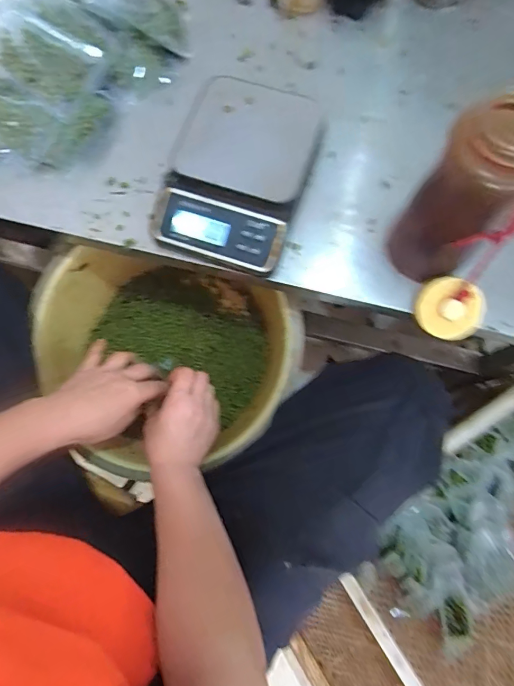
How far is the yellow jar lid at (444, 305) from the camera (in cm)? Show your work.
Edges: (412, 308), (486, 308)
Actual span: about 7.9 cm
Apparent span = 486 - 412 = 74 px
Focal length: about 410 px
Distance from the camera = focal length * actual span / apparent span = 410 * 7.9 / 74 = 43.8 cm
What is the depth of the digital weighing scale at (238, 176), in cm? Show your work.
Edges: (269, 86), (212, 260)
Actual span: about 21.6 cm
Apparent span = sqrt((269 - 212)^2 + (260 - 86)^2) = 183 px
Distance from the camera = focal length * actual span / apparent span = 410 * 21.6 / 183 = 48.4 cm
